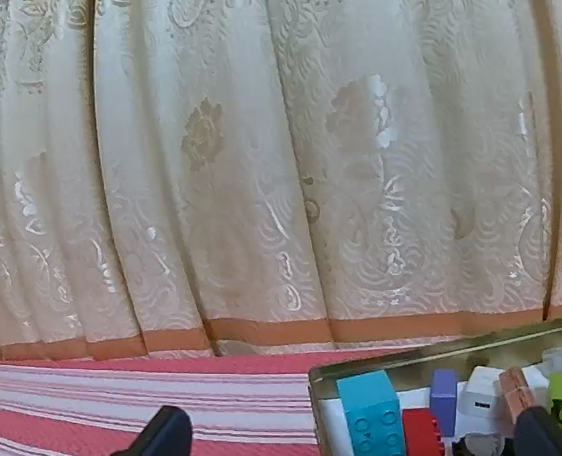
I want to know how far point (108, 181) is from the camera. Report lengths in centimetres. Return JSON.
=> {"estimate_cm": 43.0}
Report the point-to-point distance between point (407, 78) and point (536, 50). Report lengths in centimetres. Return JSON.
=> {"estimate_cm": 17.3}
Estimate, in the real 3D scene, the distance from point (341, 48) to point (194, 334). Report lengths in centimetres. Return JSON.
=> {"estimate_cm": 37.3}
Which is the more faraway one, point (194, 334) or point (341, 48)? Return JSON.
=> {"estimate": "point (194, 334)"}
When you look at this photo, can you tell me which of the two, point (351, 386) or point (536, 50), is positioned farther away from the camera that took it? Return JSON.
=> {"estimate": "point (536, 50)"}
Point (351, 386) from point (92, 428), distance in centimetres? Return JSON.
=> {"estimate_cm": 27.0}
